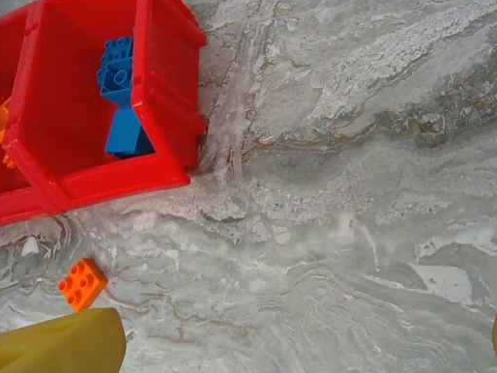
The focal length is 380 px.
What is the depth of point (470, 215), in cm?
22.5
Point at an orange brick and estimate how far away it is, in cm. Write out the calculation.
Position in the image: (82, 283)
Edge pixels: (70, 269), (95, 300)
Span in the image = √((95 - 70)² + (300 - 269)²) = 40 px
True span ≈ 3.3 cm
Distance = focal length × true span / span in the image = 380 × 3.3 / 40 = 31.4 cm
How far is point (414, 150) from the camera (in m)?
0.249
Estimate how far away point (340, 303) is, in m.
0.237
